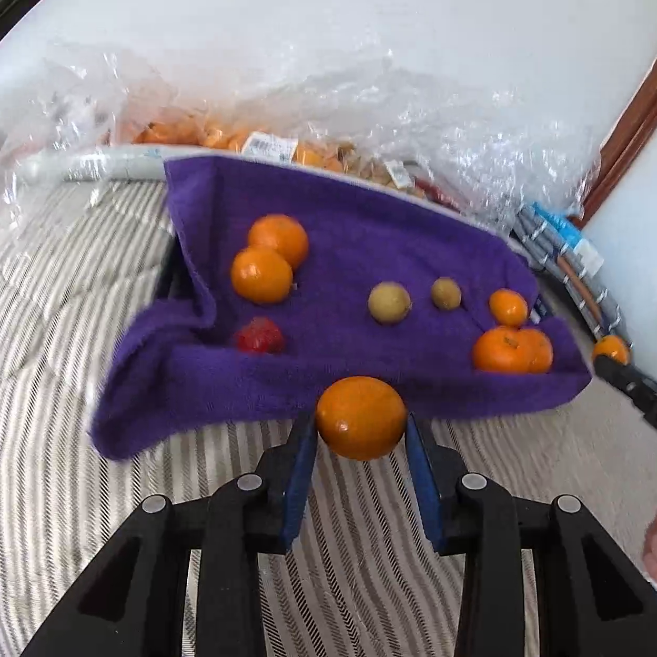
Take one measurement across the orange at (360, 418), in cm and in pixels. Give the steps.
Actual span ~ 3.1 cm
Edges: (356, 459), (365, 376)
Span in pixels = sqrt((365 - 356)**2 + (459 - 376)**2) = 83 px
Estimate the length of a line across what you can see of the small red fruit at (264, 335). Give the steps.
Actual span ~ 2.4 cm
Edges: (234, 335), (282, 335)
Span in pixels = 282 - 234 = 48 px
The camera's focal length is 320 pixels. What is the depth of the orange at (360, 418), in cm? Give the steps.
Depth = focal length * actual span / span in pixels = 320 * 3.1 / 83 = 12.0 cm
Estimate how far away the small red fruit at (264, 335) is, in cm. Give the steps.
Depth = focal length * actual span / span in pixels = 320 * 2.4 / 48 = 16.0 cm
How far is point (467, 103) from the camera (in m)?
0.324
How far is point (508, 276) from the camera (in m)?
0.330
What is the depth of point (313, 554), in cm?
11.5
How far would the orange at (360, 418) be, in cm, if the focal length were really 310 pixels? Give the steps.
Depth = focal length * actual span / span in pixels = 310 * 3.1 / 83 = 11.6 cm
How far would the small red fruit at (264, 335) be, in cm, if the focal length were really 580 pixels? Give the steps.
Depth = focal length * actual span / span in pixels = 580 * 2.4 / 48 = 29.0 cm
